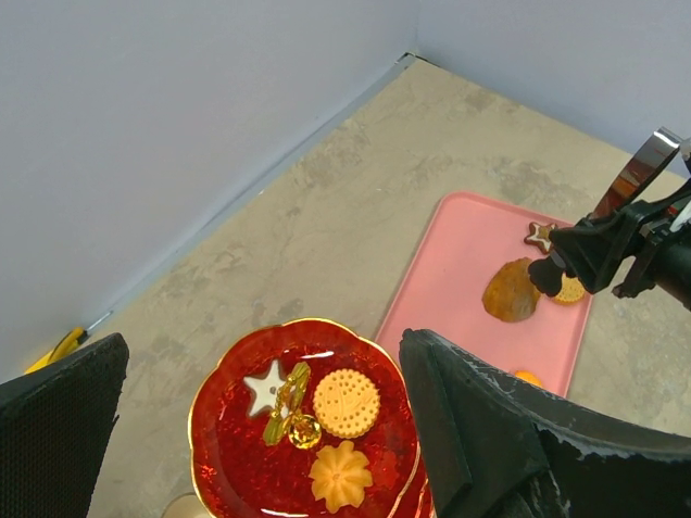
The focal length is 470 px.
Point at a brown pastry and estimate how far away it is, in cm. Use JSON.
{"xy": [511, 295], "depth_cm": 58.3}
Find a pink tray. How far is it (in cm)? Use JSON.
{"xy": [479, 227], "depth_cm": 66.0}
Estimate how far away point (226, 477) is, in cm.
31.5
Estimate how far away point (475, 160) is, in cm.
72.6
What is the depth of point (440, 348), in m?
0.13
